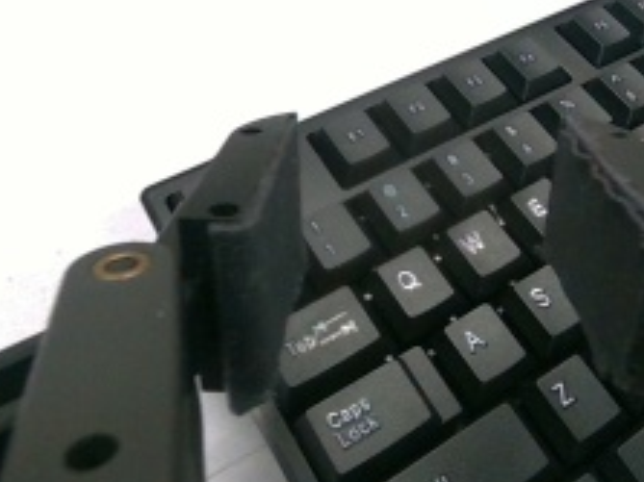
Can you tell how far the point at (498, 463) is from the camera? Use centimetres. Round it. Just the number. 12
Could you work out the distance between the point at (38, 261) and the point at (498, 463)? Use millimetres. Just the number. 118
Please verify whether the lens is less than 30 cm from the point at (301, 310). yes
